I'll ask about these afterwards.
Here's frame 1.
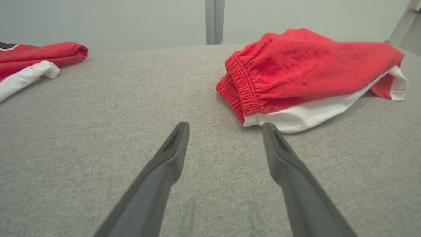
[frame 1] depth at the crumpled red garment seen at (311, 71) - 169 millimeters
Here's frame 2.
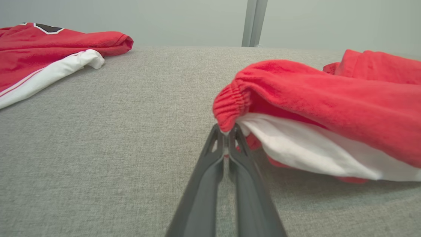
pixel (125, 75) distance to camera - 251 millimeters
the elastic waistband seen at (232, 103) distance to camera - 96 millimeters
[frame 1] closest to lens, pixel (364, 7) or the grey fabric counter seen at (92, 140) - the grey fabric counter seen at (92, 140)
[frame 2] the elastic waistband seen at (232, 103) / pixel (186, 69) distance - 191 millimeters
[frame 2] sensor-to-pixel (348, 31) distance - 695 millimeters
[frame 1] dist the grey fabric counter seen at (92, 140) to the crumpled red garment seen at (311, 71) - 223 millimeters
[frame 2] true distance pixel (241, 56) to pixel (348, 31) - 671 millimeters
